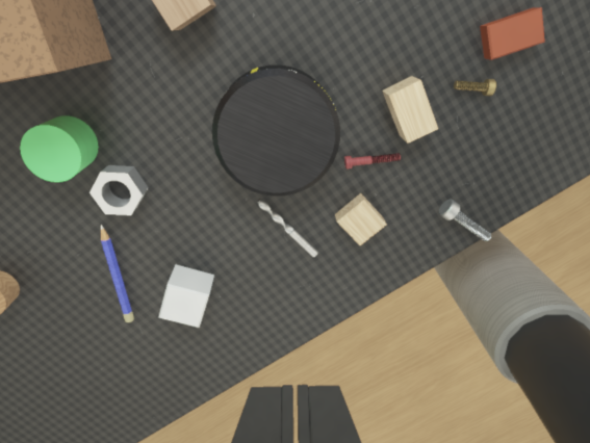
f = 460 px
Compute the depth of the block seen at column 410, row 109 in camera coordinates. Roughly is fine.
roughly 31 centimetres
In terms of depth, which comes first from the camera: the can seen at column 276, row 130 or the point at column 216, row 435?
the can seen at column 276, row 130
Please tell me the depth of the nut seen at column 110, row 199 as seen from the camera. Roughly is fine.
roughly 34 centimetres
What's the depth of the point at column 169, row 68 in this frame? Roughly is fine.
roughly 31 centimetres
Quick one: depth of the bolt seen at column 370, row 159? Roughly is fine.
roughly 34 centimetres
Measure how far the bolt seen at column 370, row 159 and the can seen at column 276, row 130 are from each other. Roughly is fine.
roughly 8 centimetres
What depth does the camera see the point at column 367, row 336 at? Roughly is fine.
roughly 132 centimetres
I'd like to know which is nearer the camera: the point at column 127, row 116 or the point at column 443, row 289.
the point at column 127, row 116
